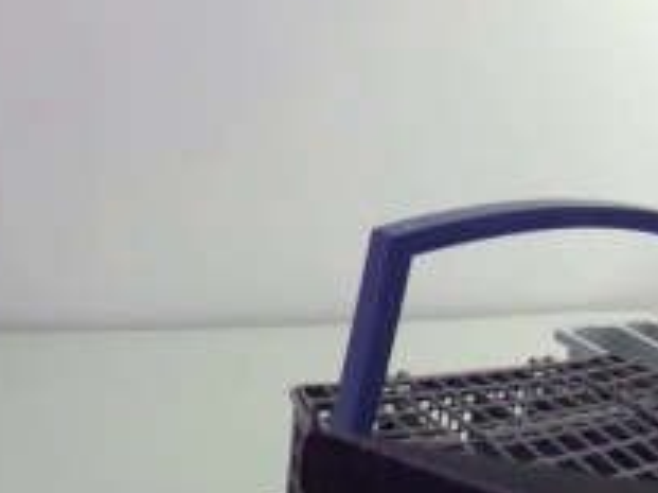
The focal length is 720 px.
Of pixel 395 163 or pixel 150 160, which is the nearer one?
pixel 150 160

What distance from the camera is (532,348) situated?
819mm

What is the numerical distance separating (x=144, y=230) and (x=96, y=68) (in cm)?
18.5

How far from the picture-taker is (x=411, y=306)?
0.914 metres

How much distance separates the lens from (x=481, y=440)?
0.287 meters

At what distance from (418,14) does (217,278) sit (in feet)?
1.297

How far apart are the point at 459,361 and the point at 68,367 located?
405mm

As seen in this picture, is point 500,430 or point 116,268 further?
point 116,268

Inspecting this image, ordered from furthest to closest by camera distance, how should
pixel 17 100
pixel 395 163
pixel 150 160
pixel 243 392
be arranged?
pixel 395 163, pixel 150 160, pixel 17 100, pixel 243 392

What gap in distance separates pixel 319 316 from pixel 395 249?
0.619 metres

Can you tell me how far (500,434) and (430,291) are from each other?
62.4 centimetres

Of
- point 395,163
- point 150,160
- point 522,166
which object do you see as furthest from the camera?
point 522,166

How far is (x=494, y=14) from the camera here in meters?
0.878

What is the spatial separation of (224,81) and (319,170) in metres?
0.149

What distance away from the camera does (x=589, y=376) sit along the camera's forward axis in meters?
0.377

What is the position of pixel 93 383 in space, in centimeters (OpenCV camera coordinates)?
(-20.7, 12.4, 61.2)

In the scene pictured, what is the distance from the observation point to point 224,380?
2.158ft

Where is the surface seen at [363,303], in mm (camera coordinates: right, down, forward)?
(13, 20, 264)

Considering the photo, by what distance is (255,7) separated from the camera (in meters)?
0.766

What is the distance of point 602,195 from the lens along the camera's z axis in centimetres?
99.8

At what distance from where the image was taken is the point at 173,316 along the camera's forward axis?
0.802m

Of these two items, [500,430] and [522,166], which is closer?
[500,430]

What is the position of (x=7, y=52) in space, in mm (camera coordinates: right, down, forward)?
(-324, -207, 677)
